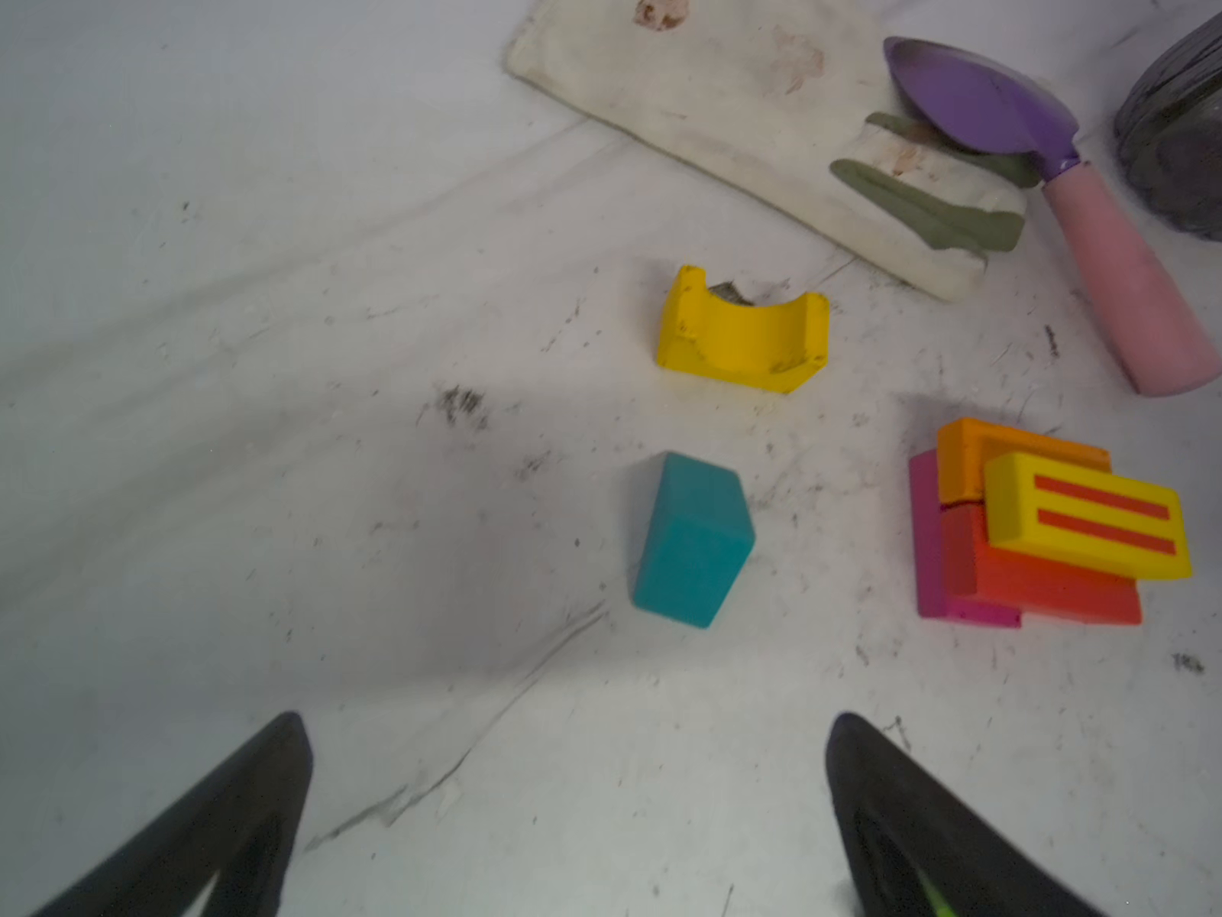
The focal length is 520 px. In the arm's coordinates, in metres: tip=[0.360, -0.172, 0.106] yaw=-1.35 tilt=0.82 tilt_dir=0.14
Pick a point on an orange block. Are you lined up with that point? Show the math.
Orange block: at (986, 575)
Going straight down, the gripper lands at: (547, 705)
Error right in the image ≈ 0.144 m
Error up in the image ≈ 0.037 m
Image right, in the arm's axes = (cos(yaw), sin(yaw)) = (cos(-1.35), sin(-1.35)) = (0.219, -0.976)
Image up, in the arm's axes = (-sin(yaw), cos(yaw)) = (0.976, 0.219)
Move = error right × image right + error up × image up = 0.144 × (0.219, -0.976) + 0.037 × (0.976, 0.219) = (0.068, -0.132) m
New position = tip + move = (0.360, -0.172) + (0.068, -0.132) = (0.428, -0.304) m
Length of the move = √(0.068² + (-0.132)²) = 0.148 m
Lined up (within 0.02 m)? 0.148 ≥ 0.02, so no
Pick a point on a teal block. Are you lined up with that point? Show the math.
Teal block: at (701, 533)
Going straight down, the gripper lands at: (547, 705)
Error right in the image ≈ 0.049 m
Error up in the image ≈ 0.050 m
Image right, in the arm's axes = (cos(yaw), sin(yaw)) = (cos(-1.35), sin(-1.35)) = (0.219, -0.976)
Image up, in the arm's axes = (-sin(yaw), cos(yaw)) = (0.976, 0.219)
Move = error right × image right + error up × image up = 0.049 × (0.219, -0.976) + 0.050 × (0.976, 0.219) = (0.060, -0.037) m
New position = tip + move = (0.360, -0.172) + (0.060, -0.037) = (0.420, -0.209) m
Length of the move = √(0.060² + (-0.037)²) = 0.070 m
Lined up (within 0.02 m)? 0.070 ≥ 0.02, so no
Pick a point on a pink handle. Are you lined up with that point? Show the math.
Pink handle: at (1164, 348)
Going straight down, the gripper lands at: (547, 705)
Error right in the image ≈ 0.259 m
Error up in the image ≈ 0.126 m
Image right, in the arm's axes = (cos(yaw), sin(yaw)) = (cos(-1.35), sin(-1.35)) = (0.219, -0.976)
Image up, in the arm's axes = (-sin(yaw), cos(yaw)) = (0.976, 0.219)
Move = error right × image right + error up × image up = 0.259 × (0.219, -0.976) + 0.126 × (0.976, 0.219) = (0.180, -0.225) m
New position = tip + move = (0.360, -0.172) + (0.180, -0.225) = (0.540, -0.397) m
Length of the move = √(0.180² + (-0.225)²) = 0.288 m
Lined up (within 0.02 m)? 0.288 ≥ 0.02, so no
